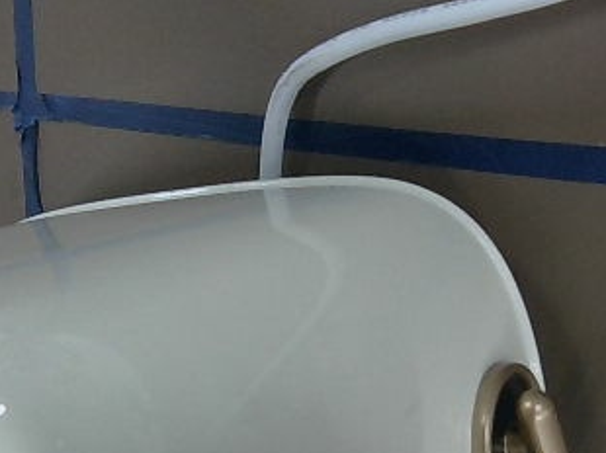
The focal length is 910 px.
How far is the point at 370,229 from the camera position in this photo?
0.22m

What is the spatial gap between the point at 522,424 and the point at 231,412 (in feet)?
0.28

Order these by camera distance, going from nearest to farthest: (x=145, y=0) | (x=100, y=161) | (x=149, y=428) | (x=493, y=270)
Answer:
(x=149, y=428) < (x=493, y=270) < (x=145, y=0) < (x=100, y=161)

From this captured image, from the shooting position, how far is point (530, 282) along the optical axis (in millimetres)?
254

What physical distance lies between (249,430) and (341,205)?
0.09 metres

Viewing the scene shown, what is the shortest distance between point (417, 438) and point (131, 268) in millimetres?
68

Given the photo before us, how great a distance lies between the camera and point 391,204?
0.780 feet

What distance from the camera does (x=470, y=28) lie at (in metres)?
0.25

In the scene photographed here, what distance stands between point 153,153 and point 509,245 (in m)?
0.14

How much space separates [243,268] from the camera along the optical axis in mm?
189

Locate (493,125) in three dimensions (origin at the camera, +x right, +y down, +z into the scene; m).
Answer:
(0.053, -0.028, 0.252)

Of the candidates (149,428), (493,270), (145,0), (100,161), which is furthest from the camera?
(100,161)

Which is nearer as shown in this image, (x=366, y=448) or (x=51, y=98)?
(x=366, y=448)

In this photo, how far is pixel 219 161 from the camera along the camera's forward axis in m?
0.31

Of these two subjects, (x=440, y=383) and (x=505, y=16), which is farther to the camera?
(x=505, y=16)

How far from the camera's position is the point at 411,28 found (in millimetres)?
256

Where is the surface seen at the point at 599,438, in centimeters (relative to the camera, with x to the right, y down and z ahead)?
(8.4, 6.0, 25.0)

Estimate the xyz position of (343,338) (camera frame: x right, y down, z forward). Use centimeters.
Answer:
(0.8, 2.3, 18.5)

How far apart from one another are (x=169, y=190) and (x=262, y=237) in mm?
128

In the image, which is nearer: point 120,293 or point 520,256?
point 120,293

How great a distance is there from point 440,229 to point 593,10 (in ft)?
0.22

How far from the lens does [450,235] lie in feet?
0.77

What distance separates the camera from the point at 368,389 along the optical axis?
0.18 metres
